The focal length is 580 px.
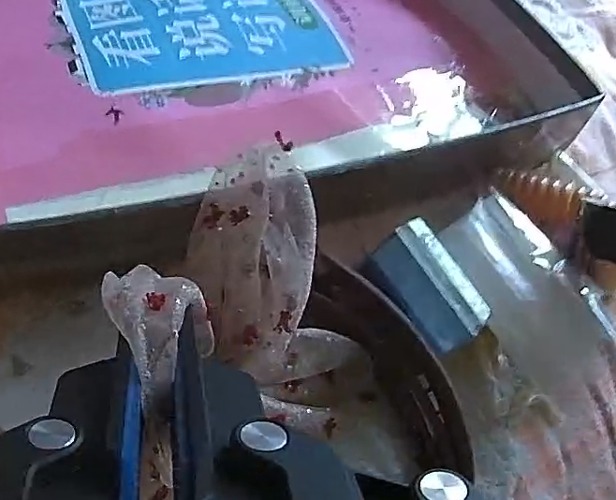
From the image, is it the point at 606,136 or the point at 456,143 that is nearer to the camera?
the point at 456,143

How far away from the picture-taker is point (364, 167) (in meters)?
0.177

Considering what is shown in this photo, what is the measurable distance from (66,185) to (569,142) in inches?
9.14

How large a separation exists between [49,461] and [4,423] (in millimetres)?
88

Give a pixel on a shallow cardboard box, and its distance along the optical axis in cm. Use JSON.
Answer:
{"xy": [404, 9], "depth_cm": 30.2}

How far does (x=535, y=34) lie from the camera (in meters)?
0.274

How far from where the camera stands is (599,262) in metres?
0.204

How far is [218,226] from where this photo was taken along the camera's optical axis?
14.0 centimetres

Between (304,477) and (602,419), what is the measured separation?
7.73 inches

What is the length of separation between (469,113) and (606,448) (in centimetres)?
16.4

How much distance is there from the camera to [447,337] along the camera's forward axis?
7.12 inches

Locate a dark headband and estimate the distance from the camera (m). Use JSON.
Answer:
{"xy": [418, 365], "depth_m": 0.174}

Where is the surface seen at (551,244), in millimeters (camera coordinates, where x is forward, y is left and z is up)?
(203, -92, 0)

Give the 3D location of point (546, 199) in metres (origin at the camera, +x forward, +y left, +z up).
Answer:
(0.218, -0.097, 0.017)

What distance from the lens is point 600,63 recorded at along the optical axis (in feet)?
1.189

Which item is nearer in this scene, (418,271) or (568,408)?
(418,271)

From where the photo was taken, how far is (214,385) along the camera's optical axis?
95 millimetres

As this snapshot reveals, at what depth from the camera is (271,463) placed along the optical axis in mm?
76

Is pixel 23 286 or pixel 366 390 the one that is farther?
pixel 366 390
